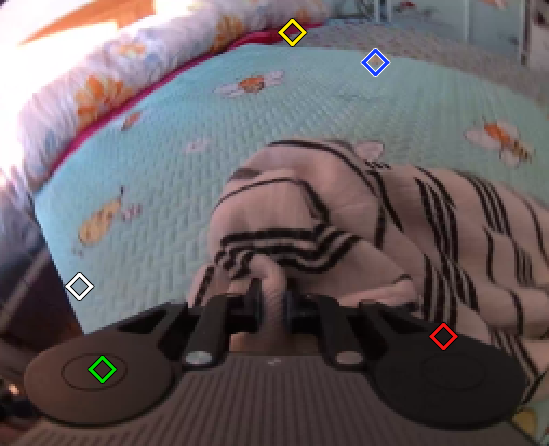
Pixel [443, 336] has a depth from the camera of 6 cm.
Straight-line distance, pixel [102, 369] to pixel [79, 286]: 32 cm.
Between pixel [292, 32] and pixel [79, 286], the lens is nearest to pixel [79, 286].
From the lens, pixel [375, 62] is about 60 cm away.
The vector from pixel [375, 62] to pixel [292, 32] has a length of 64 cm.
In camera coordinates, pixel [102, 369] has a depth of 5 cm.
